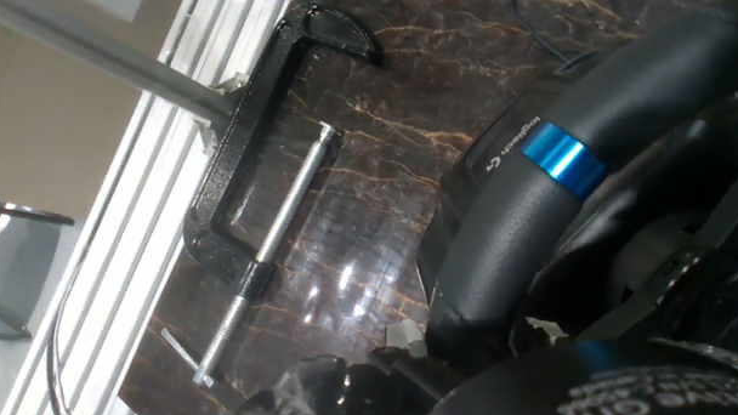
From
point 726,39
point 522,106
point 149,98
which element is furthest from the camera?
point 149,98

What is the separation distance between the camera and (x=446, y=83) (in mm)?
493

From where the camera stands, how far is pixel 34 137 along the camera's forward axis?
1517 mm

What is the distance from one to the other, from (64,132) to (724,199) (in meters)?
1.675

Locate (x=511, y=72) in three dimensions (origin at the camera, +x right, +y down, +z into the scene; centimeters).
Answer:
(12.1, -11.5, 46.6)

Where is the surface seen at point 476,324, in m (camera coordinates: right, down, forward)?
(0.036, 0.039, 0.182)

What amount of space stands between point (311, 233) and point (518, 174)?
0.372m

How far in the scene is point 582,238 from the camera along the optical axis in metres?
0.270

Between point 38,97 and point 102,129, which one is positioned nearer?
point 38,97

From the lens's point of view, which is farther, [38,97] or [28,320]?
[28,320]

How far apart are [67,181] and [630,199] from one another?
1.758 meters

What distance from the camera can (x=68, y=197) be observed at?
1.730m

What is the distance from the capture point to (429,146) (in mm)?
489

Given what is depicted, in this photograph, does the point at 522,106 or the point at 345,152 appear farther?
the point at 345,152

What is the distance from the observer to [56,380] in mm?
651

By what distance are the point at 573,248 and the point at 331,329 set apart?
27.9 cm

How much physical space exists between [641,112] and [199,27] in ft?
1.974

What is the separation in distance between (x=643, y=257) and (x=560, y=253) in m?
0.039

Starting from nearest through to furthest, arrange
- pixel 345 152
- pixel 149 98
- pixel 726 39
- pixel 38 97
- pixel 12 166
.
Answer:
pixel 726 39 < pixel 345 152 < pixel 149 98 < pixel 38 97 < pixel 12 166

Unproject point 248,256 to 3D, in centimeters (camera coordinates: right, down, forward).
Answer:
(-11.7, 4.8, 53.4)

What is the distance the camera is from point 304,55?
0.575 m

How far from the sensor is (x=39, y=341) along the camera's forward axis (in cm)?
68.2

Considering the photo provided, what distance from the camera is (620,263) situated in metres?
0.259
